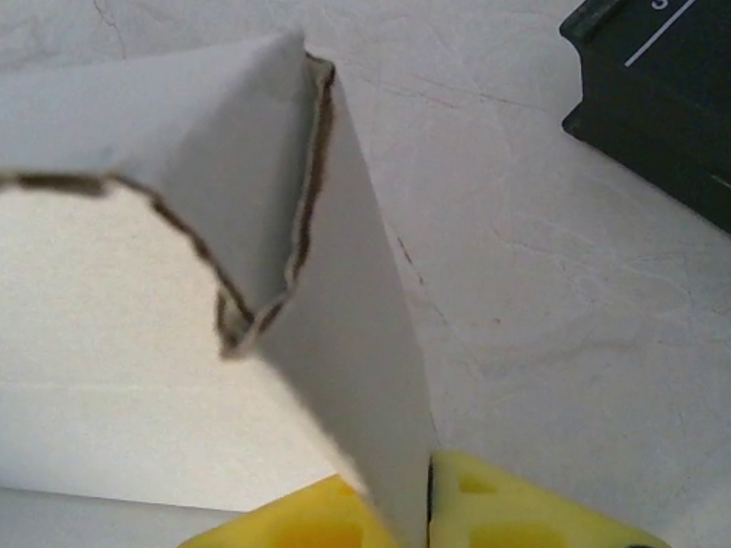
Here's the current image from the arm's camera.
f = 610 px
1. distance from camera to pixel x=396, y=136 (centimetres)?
Maybe 19.5 centimetres.
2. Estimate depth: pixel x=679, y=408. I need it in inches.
Close to 5.5 inches.
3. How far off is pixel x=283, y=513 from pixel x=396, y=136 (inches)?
5.6 inches or so.
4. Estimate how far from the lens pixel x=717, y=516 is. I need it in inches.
The depth is 5.1 inches.
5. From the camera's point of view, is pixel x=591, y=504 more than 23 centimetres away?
No
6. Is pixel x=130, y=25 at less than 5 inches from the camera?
No
